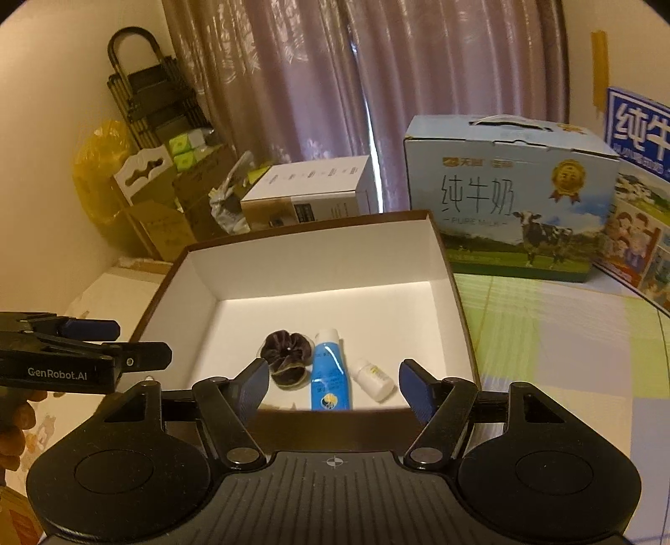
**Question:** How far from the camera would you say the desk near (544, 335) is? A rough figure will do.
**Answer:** 32 cm

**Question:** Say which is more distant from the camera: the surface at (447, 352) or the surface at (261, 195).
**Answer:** The surface at (261, 195)

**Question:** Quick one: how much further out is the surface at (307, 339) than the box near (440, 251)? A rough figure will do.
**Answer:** 8 cm

